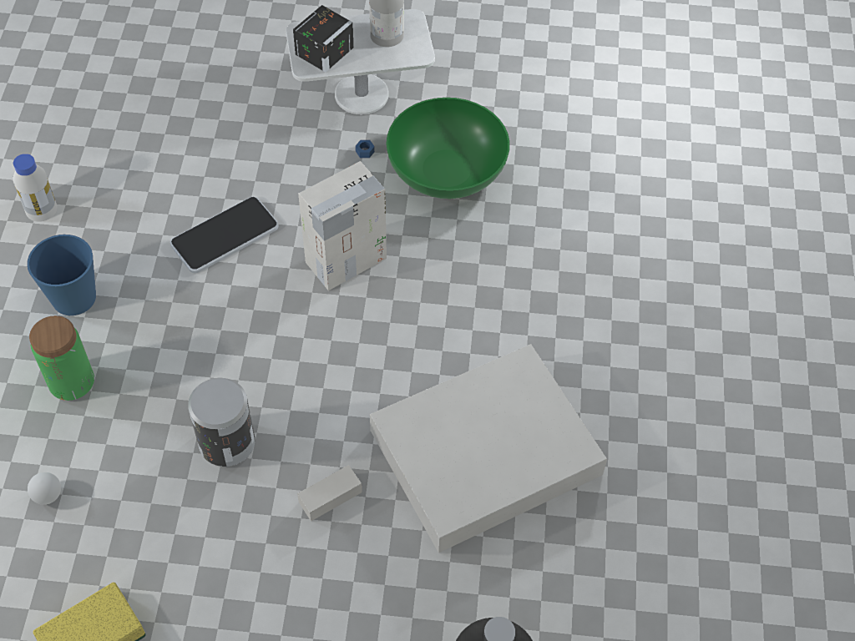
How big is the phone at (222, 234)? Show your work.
True size: about 14.8 cm
Endpoints: (180, 258), (267, 210)
Size in the image = sqrt((267 - 180)^2 + (258 - 210)^2) = 99 px
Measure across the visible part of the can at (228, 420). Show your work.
True size: about 7.1 cm
Endpoints: (194, 429), (250, 415)
Size in the image = sqrt((250 - 194)^2 + (429 - 415)^2) = 58 px
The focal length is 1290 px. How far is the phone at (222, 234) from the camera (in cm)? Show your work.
Distance = focal length * true size / size in the image = 1290 * 14.8 / 99 = 192.8 cm
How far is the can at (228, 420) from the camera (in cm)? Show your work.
Distance = focal length * true size / size in the image = 1290 * 7.1 / 58 = 157.9 cm
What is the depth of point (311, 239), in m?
1.79
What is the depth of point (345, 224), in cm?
174.6
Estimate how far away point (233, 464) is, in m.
1.68
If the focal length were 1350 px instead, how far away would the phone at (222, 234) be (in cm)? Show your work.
Distance = focal length * true size / size in the image = 1350 * 14.8 / 99 = 201.8 cm
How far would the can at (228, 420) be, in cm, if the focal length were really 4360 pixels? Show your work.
Distance = focal length * true size / size in the image = 4360 * 7.1 / 58 = 533.7 cm
